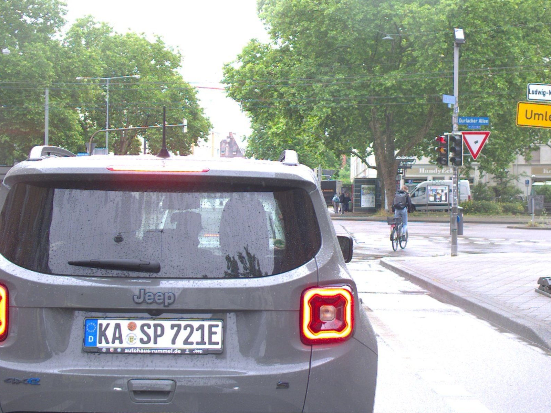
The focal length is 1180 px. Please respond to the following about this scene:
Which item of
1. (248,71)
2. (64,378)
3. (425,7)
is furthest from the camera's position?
(248,71)

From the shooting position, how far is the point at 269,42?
255ft

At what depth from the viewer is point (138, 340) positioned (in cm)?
437

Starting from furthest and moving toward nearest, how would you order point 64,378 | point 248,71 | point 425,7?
1. point 248,71
2. point 425,7
3. point 64,378

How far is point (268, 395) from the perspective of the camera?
14.4 ft

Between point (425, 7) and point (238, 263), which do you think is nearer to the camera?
point (238, 263)

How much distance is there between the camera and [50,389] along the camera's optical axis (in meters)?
4.36

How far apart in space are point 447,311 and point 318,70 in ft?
184

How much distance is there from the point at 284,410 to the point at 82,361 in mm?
757

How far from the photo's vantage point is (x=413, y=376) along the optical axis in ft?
32.9

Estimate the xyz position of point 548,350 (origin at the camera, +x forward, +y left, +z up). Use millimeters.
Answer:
(12069, -2799, -1462)

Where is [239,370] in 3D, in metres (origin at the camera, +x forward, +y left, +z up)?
(4.38, 0.13, -0.61)

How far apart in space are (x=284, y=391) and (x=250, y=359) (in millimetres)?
174

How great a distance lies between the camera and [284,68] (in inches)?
2990

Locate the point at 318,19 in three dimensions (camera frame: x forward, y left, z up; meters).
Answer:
(72.69, -2.63, 11.49)

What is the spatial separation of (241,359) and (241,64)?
7204 cm

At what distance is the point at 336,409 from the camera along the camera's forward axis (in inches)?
176

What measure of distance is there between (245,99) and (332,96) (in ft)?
27.3

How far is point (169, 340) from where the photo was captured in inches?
173

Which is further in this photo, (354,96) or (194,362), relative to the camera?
(354,96)

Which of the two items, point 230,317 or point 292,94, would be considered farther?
point 292,94

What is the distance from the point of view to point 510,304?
15679 millimetres

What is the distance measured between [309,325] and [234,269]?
356mm
